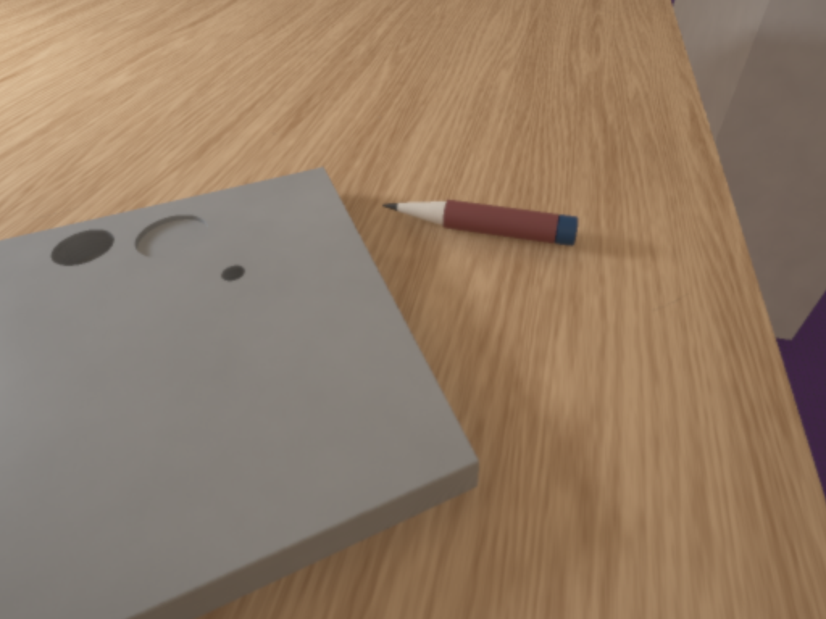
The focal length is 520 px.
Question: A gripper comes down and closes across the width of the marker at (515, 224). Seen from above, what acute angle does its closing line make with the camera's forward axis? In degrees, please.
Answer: ~16°

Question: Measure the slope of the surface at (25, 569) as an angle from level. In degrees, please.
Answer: ~0°

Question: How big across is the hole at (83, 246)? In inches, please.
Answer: ~1.1 inches

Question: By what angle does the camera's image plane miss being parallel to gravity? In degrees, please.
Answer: ~47°

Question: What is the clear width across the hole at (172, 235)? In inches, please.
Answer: ~1.4 inches

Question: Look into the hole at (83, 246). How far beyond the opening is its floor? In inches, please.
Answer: ~0.6 inches

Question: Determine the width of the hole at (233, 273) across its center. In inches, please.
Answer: ~0.4 inches

